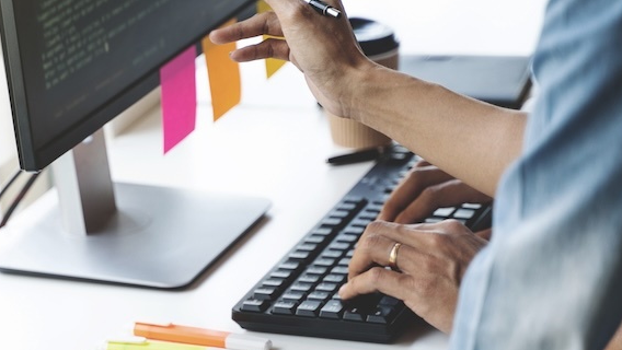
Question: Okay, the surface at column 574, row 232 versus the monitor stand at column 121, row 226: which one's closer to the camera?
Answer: the surface at column 574, row 232

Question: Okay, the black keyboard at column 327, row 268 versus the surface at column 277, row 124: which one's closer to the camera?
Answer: the black keyboard at column 327, row 268

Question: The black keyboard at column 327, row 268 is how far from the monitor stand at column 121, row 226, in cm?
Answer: around 23.4 cm

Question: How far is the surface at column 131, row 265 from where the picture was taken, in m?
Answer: around 1.750 m

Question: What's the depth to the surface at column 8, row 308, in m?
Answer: around 1.716 m

